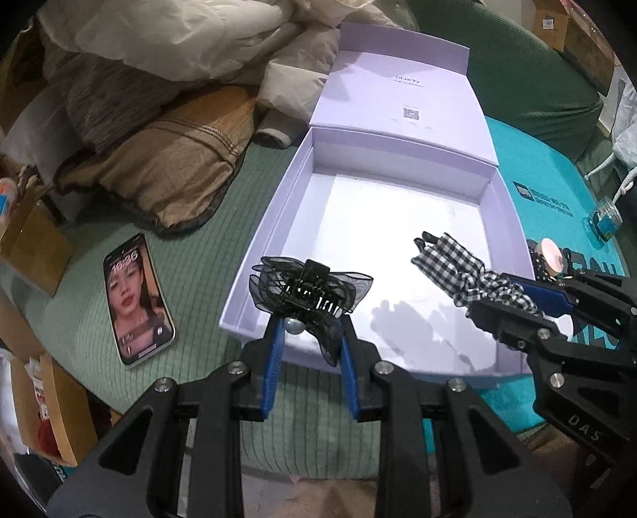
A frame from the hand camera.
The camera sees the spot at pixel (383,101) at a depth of 255 mm.
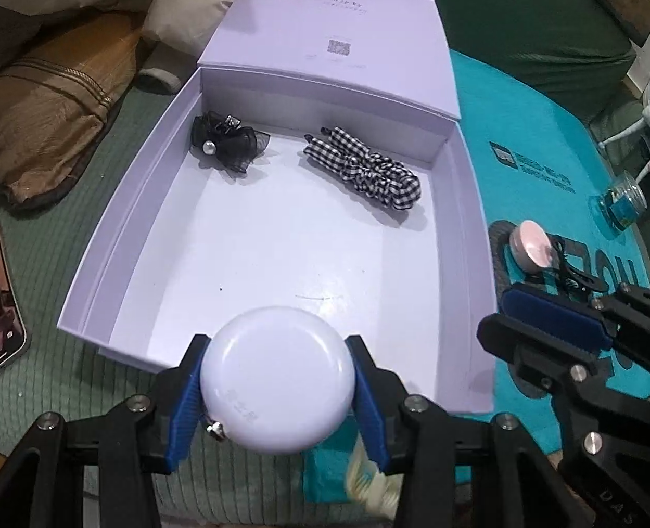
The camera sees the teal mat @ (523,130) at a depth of 383 mm.
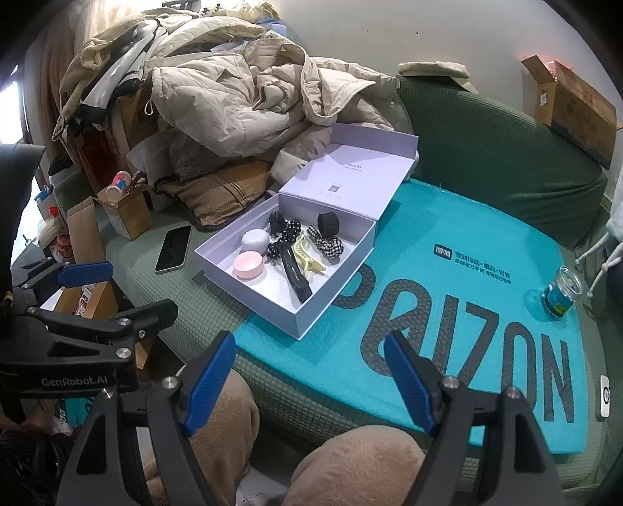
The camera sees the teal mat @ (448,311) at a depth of 328 mm.
